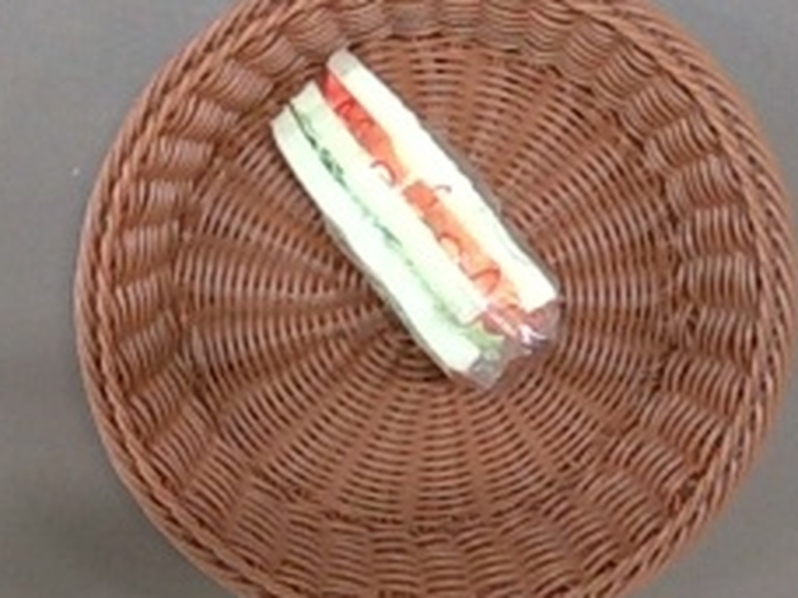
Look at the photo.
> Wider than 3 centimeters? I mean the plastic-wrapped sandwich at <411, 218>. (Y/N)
Y
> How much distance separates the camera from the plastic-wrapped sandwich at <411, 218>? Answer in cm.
~50.2 centimeters
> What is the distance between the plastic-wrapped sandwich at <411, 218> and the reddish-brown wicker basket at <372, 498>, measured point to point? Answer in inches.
~6.3 inches
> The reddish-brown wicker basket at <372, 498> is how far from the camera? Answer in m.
~0.609 meters
